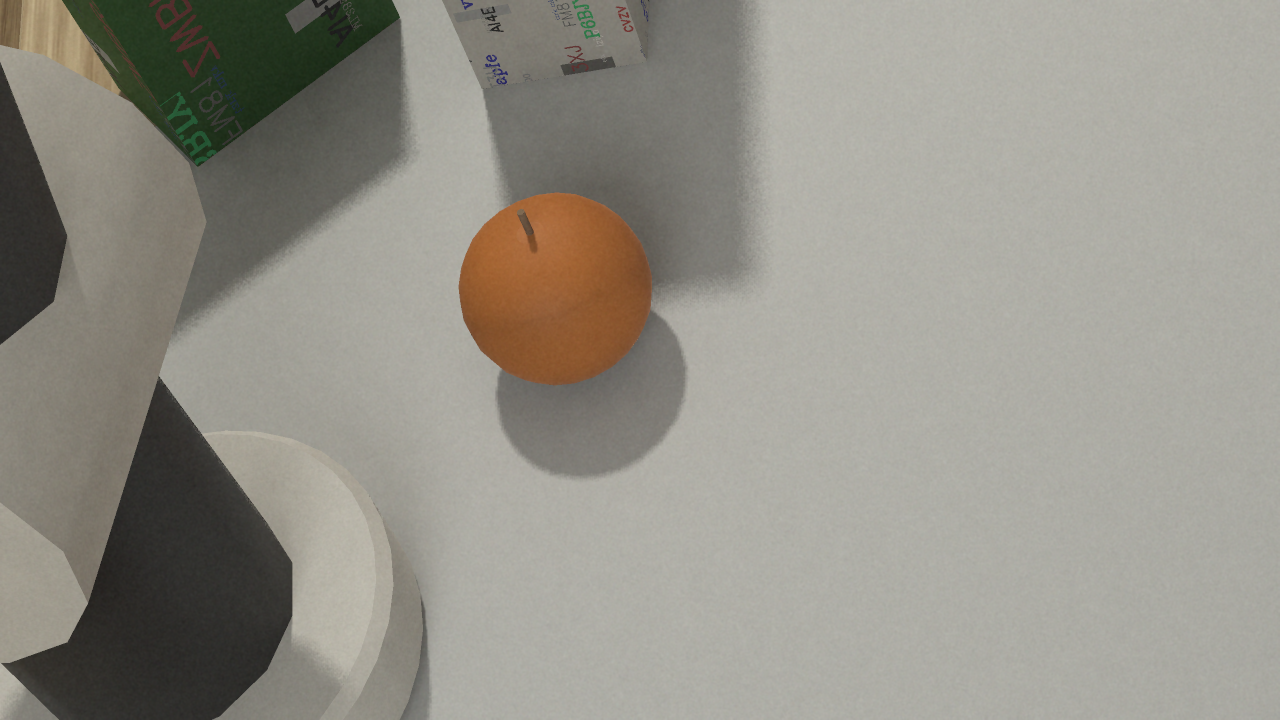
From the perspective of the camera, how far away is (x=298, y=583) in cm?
62.9

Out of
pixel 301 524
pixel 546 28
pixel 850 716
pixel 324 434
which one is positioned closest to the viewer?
pixel 850 716

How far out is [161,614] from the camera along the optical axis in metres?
0.57

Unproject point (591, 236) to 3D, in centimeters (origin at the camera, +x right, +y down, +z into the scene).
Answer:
(-1.5, -3.9, 65.8)

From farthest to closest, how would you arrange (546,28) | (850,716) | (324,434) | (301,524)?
(546,28) > (324,434) > (301,524) > (850,716)

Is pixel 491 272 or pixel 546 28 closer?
pixel 491 272

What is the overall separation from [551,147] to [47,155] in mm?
279

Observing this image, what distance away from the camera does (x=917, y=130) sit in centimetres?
72.1

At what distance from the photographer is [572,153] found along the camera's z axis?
75.7 centimetres

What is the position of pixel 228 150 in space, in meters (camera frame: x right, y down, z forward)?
(-0.159, -0.081, 0.805)

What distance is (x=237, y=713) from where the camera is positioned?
606 mm

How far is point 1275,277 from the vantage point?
0.65m

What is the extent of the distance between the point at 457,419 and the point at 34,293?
0.23 m

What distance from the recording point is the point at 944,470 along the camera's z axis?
25.06 inches

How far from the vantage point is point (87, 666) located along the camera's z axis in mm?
571

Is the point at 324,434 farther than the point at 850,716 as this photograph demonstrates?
Yes

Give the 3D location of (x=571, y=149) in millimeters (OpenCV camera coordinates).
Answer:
(-25, -77, 758)

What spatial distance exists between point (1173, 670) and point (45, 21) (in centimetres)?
55.2

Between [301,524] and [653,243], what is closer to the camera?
[301,524]

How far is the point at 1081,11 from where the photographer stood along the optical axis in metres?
0.73

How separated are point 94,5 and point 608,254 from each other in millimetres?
222

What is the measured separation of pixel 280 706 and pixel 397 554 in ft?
0.21

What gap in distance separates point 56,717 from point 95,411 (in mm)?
162
